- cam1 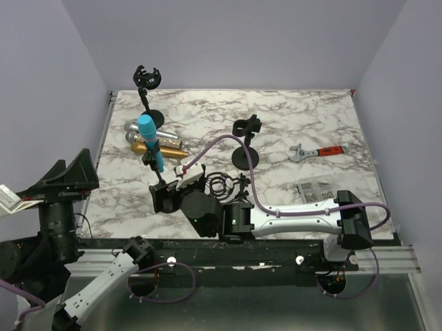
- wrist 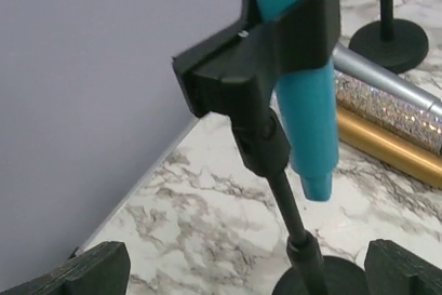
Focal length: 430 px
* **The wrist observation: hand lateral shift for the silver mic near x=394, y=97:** Right 16.5 cm.
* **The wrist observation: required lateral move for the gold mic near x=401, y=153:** Right.
